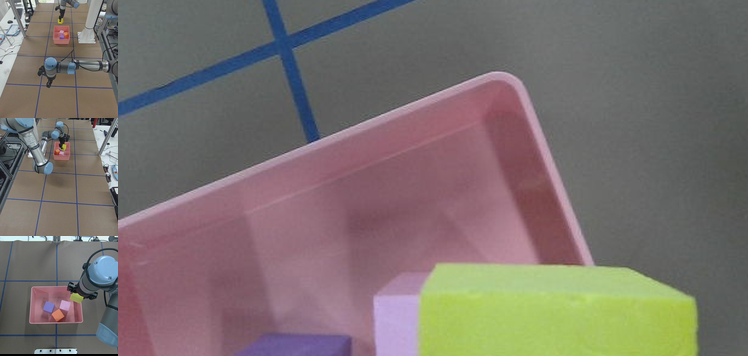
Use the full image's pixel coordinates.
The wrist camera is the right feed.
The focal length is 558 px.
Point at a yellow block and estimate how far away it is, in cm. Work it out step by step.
Location: (556, 327)
Opposite edges: (418, 329), (697, 329)
Size in the image = 697 - 418 = 279 px
Actual size ≈ 5.9 cm
Depth = focal length · actual size / size in the image = 558 · 5.9 / 279 = 11.8 cm
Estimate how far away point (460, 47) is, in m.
0.384
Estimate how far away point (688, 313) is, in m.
0.118
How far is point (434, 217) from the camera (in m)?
0.377
